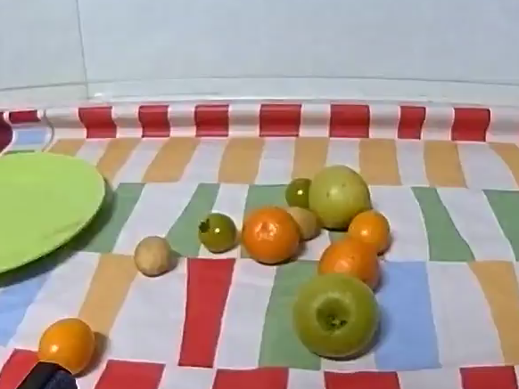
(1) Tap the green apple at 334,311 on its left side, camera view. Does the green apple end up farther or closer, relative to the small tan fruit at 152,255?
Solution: Farther
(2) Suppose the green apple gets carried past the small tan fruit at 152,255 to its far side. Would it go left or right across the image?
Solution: Left
